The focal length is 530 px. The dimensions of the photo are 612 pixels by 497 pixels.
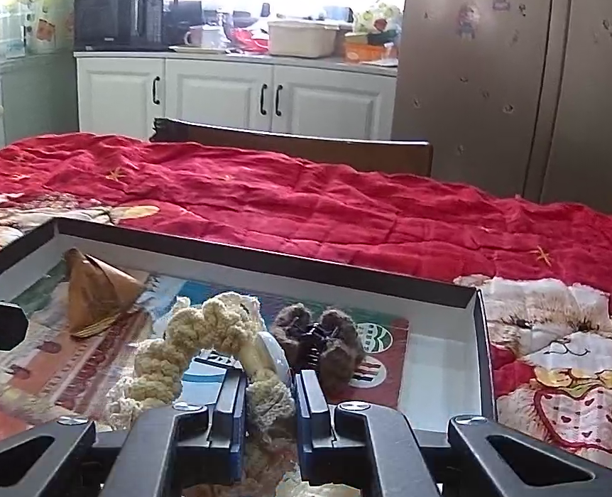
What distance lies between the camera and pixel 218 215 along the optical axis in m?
0.51

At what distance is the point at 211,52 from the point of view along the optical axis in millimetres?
1850

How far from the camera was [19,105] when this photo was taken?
1928 mm

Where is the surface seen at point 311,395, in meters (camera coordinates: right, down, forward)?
(0.001, 0.033, 0.116)

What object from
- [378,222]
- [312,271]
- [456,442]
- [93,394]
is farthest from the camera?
[378,222]

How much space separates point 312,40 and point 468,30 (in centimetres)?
73.9

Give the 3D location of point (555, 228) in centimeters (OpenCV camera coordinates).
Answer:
(27.3, -2.3, 53.3)

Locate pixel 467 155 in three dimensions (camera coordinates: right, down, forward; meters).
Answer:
(0.443, -0.254, 1.387)

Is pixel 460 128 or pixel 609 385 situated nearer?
pixel 609 385

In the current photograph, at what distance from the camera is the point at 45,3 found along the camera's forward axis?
6.311 ft

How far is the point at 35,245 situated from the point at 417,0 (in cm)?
122.3

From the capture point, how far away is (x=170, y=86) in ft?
6.34

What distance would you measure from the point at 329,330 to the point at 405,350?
0.06 m

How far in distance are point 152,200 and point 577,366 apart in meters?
0.42

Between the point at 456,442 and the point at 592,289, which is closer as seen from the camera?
the point at 456,442

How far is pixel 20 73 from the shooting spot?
6.149 feet

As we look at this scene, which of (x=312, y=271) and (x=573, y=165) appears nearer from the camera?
(x=312, y=271)

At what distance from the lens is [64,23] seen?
2.04m

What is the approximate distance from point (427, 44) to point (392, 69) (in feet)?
1.28

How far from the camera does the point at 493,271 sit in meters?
0.44

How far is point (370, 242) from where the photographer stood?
47.2 centimetres

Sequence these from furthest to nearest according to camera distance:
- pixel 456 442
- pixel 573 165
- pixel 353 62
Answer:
pixel 353 62 → pixel 573 165 → pixel 456 442

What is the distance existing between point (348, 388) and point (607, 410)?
156 millimetres
